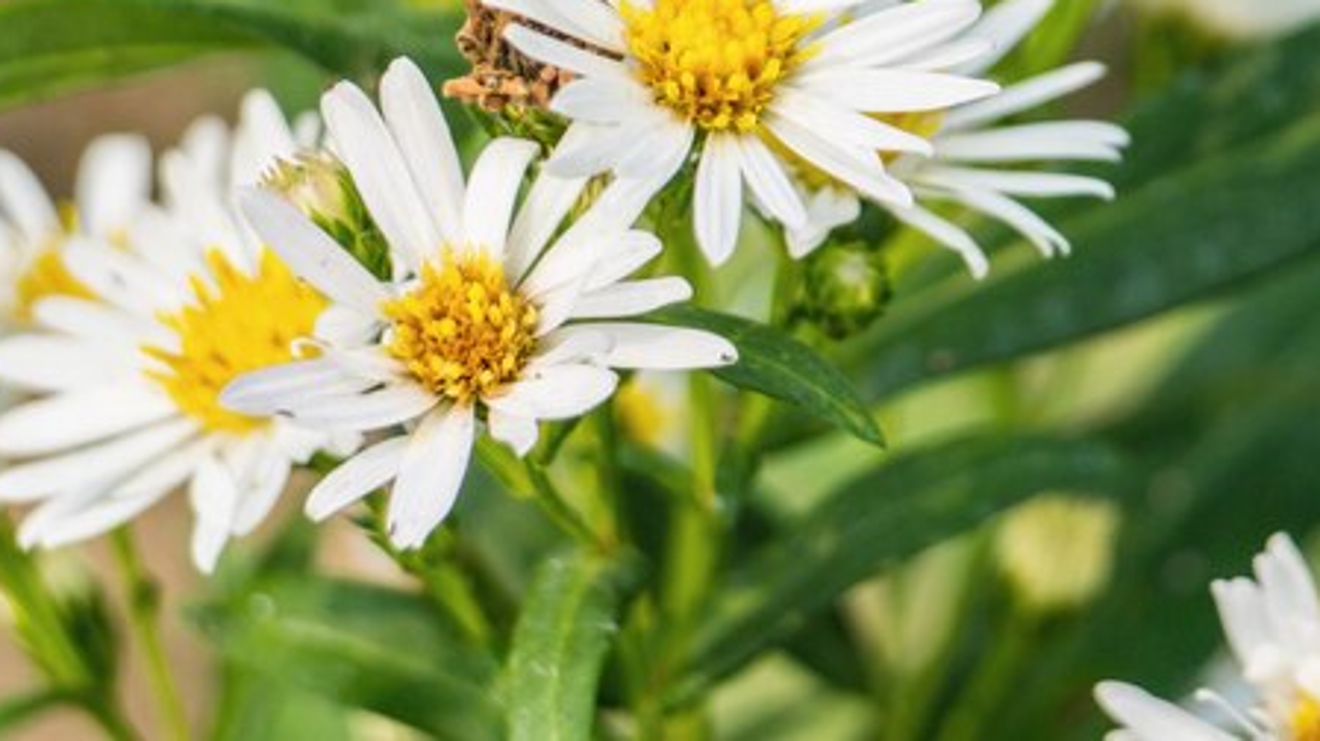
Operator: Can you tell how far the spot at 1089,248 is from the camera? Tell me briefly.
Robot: 207 millimeters, roughly.
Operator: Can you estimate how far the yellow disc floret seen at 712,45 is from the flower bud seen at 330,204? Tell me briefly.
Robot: Around 19 millimeters.
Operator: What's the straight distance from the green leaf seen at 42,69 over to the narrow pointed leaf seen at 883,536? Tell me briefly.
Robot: The distance is about 48 millimeters.
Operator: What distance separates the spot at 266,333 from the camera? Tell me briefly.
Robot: Close to 191 millimeters.
